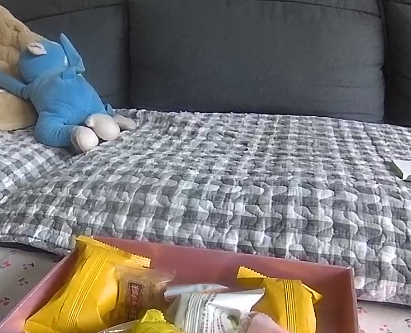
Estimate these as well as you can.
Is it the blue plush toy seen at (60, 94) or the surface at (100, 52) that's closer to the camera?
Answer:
The blue plush toy seen at (60, 94).
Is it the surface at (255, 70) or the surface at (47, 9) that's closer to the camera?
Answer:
The surface at (255, 70).
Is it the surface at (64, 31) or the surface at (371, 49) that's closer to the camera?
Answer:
The surface at (371, 49).
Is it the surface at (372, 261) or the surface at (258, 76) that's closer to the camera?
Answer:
The surface at (372, 261).
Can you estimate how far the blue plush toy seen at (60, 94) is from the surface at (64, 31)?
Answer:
That's roughly 0.317 metres.
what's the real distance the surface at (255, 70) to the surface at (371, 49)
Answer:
About 0.266 metres, straight-line.
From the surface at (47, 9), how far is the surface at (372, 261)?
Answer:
It's about 1.018 metres.
